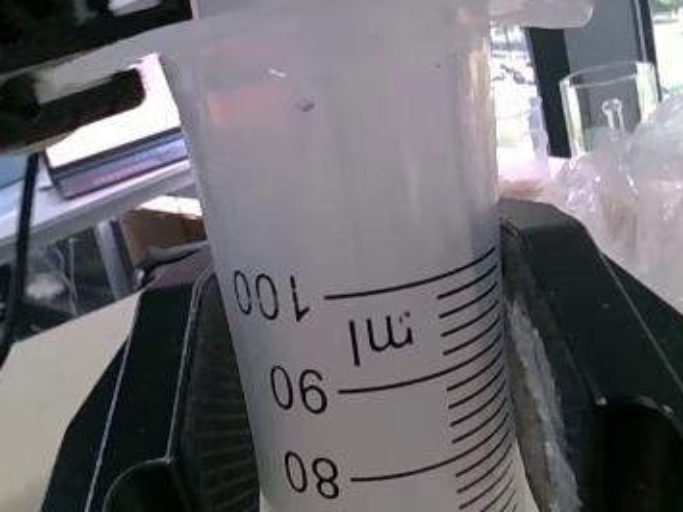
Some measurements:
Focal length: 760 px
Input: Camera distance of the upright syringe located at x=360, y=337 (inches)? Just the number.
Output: 3
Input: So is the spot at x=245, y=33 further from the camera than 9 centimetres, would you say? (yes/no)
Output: no
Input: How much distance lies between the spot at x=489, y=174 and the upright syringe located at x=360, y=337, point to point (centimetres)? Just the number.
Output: 2
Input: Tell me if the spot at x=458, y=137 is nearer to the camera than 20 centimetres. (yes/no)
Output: yes
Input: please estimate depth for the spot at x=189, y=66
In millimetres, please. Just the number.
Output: 72
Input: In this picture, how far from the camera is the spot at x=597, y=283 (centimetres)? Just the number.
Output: 7
